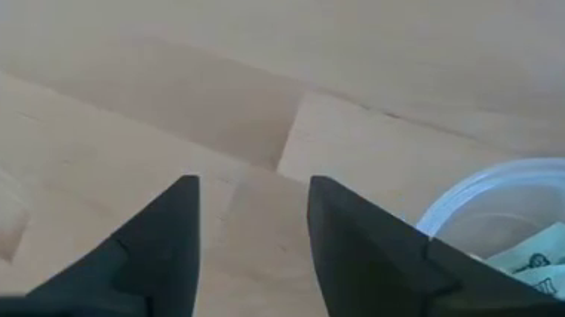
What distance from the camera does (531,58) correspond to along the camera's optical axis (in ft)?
0.80

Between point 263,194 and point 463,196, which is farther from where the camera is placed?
point 263,194

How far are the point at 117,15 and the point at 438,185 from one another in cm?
18.9

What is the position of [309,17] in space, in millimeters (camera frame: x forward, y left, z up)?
(252, -13, 74)

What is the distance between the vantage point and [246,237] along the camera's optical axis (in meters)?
0.24

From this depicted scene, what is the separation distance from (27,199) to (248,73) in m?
0.14

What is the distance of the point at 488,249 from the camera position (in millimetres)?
231

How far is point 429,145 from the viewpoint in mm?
242

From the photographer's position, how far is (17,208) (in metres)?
0.25

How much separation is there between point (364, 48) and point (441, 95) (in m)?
0.04

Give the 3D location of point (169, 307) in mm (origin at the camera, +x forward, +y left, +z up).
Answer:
(71, 17, -22)

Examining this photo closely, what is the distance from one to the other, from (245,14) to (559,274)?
18.6cm

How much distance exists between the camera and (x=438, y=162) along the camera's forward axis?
241 millimetres

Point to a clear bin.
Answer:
(525, 227)

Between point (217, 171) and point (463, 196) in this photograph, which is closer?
point (463, 196)

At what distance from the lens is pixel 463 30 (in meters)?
0.25

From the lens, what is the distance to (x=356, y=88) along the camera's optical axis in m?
0.25

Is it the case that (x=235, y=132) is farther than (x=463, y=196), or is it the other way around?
(x=235, y=132)
